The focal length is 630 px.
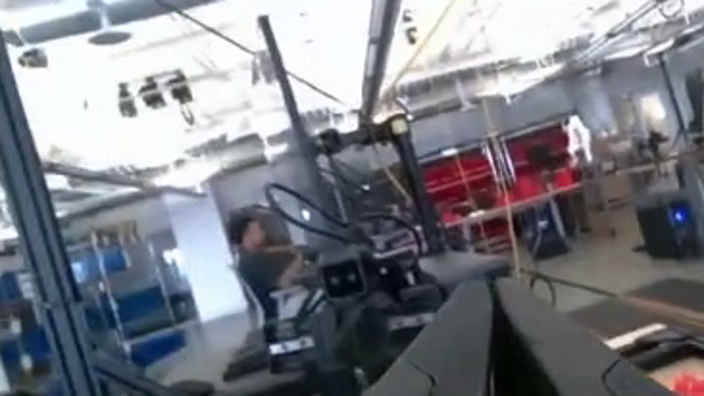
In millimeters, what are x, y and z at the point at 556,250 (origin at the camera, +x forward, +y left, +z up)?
(4855, -1662, -428)

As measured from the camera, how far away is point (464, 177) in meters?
5.030

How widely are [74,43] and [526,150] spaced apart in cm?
337.2

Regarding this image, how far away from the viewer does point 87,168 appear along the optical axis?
15.510 ft

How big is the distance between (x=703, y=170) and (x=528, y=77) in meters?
1.561

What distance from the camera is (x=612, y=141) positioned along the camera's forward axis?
15.739ft

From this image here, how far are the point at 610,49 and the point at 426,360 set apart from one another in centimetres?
534.6

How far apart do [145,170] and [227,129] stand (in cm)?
66.5

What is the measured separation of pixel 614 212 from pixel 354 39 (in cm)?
246.4

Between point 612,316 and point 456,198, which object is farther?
point 456,198

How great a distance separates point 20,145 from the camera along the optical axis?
76.8cm

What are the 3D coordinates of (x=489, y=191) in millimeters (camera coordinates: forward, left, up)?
(4998, -1137, 55)

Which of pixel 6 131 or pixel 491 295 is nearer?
pixel 491 295

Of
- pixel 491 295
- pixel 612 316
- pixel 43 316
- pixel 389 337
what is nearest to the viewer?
pixel 491 295

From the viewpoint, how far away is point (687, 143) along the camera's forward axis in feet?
15.049

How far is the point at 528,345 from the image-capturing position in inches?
3.01

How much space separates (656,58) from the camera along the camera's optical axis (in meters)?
4.686

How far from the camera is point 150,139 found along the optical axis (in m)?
4.823

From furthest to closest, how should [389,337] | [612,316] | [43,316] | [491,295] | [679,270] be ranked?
[679,270]
[612,316]
[43,316]
[389,337]
[491,295]

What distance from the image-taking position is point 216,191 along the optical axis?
4.997 meters

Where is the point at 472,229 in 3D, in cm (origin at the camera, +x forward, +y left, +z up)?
(501.9, -99.7, -26.1)

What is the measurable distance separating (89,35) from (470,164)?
2.894m

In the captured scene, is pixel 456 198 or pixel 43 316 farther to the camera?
pixel 456 198
